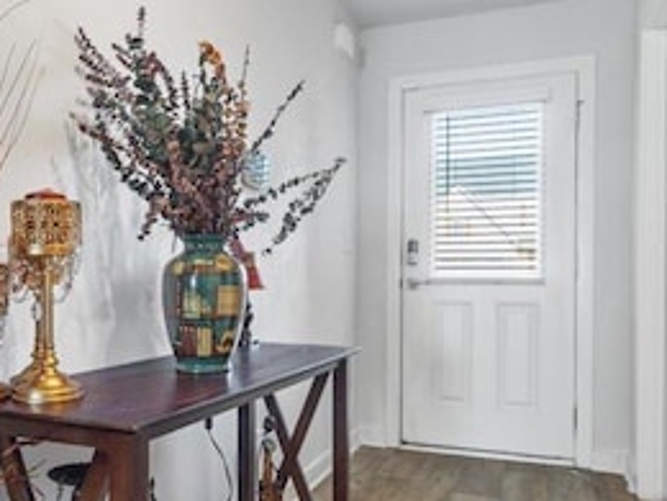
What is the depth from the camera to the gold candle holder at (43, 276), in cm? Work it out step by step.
Edges: (44, 189), (44, 406)
Physical size parallel to the image plane ≈ 39.2 cm
Size in the image = 406 - 189 = 217 px
Focal length ≈ 650 px
Depth = focal length × physical size / size in the image = 650 × 39.2 / 217 = 117.4 cm
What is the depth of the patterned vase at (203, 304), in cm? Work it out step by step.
Edges: (203, 236), (203, 373)
Physical size parallel to the image plane ≈ 32.7 cm
Size in the image = 373 - 236 = 137 px
Depth = focal length × physical size / size in the image = 650 × 32.7 / 137 = 155.1 cm
